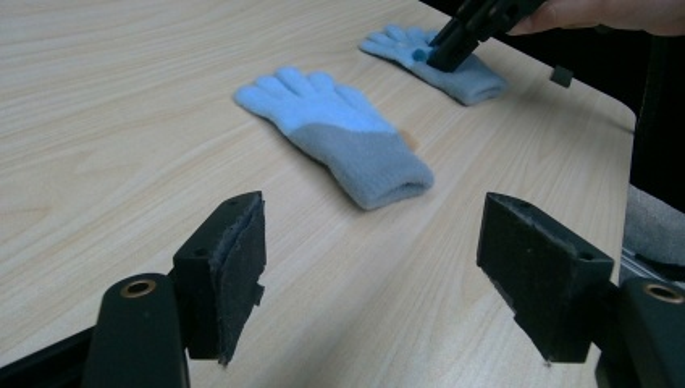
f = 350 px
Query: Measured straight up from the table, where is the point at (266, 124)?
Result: 0.0 cm.
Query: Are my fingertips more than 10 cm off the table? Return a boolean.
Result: False.
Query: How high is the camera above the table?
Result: 14.1 cm.
